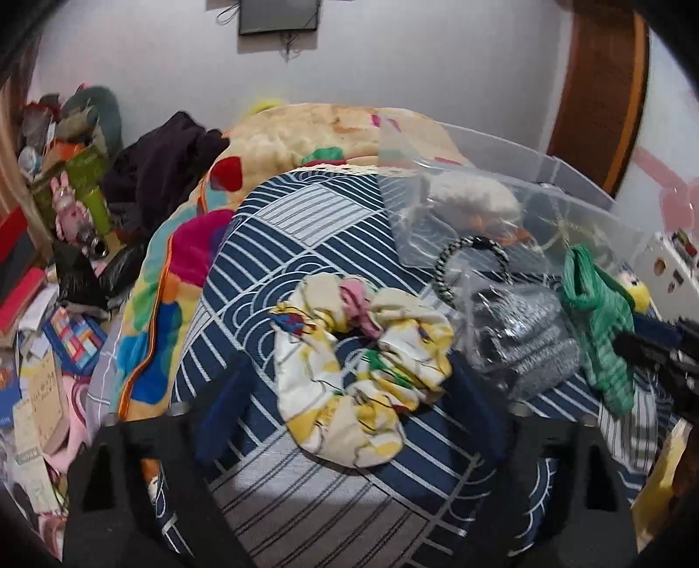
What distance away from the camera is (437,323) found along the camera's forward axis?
110mm

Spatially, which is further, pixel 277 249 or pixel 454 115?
pixel 454 115

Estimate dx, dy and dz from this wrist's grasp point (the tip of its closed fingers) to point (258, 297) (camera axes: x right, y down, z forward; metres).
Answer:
(-0.050, -0.026, 0.010)

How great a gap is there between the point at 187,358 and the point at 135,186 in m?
0.665

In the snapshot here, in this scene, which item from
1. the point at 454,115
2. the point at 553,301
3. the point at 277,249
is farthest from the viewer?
the point at 454,115

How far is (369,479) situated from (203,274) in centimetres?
35.6

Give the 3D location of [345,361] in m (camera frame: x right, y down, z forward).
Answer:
(-0.002, 0.036, 0.119)

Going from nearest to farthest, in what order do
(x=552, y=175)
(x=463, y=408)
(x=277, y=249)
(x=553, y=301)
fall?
(x=463, y=408) < (x=553, y=301) < (x=277, y=249) < (x=552, y=175)

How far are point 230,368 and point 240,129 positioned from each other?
704 millimetres

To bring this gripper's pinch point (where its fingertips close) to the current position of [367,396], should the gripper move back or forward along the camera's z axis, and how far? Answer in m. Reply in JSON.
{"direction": "back", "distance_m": 0.042}

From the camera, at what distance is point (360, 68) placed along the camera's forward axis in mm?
1096

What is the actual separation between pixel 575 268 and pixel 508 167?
196 mm

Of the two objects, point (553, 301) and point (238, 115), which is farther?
point (238, 115)

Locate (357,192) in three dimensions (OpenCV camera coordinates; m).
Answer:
(0.006, -0.082, 0.236)

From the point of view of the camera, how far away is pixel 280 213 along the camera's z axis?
0.202 m

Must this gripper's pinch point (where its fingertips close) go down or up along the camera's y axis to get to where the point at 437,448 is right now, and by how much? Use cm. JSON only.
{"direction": "down", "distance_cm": 3.4}

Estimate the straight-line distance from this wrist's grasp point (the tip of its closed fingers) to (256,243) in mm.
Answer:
99

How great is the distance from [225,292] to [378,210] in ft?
0.445

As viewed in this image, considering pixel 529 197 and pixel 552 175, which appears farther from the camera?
pixel 552 175

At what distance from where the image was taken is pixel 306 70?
1050mm

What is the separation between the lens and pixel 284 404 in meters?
0.088

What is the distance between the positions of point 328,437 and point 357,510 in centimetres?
3.5

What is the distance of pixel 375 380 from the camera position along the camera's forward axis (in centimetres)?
9.4

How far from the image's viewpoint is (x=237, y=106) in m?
1.101

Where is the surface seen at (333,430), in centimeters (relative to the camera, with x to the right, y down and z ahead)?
(-0.5, 4.9, 8.0)

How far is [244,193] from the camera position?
19.84 inches

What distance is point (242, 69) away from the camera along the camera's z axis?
0.955 m
